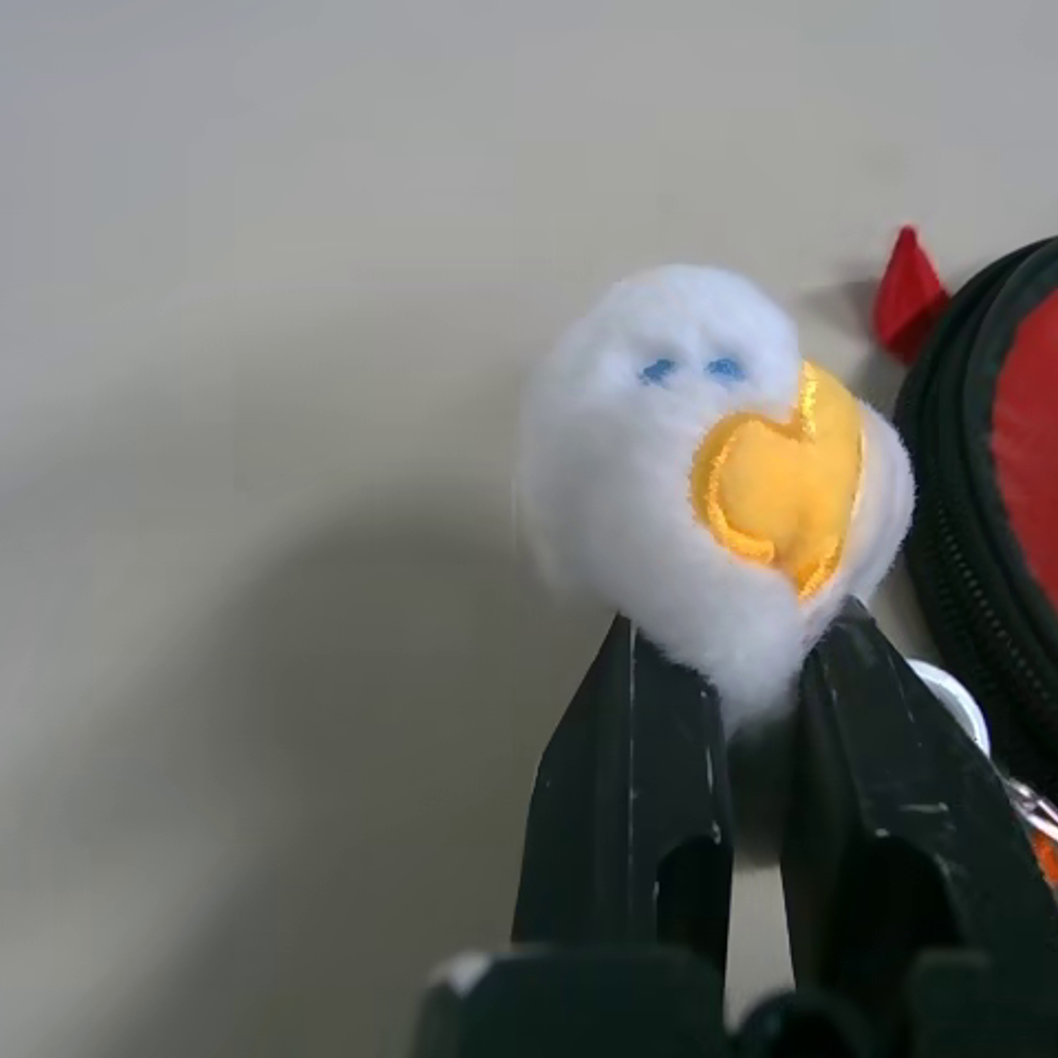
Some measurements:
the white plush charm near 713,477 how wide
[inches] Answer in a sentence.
To grasp the white plush charm near 713,477, the gripper must open about 1.5 inches.
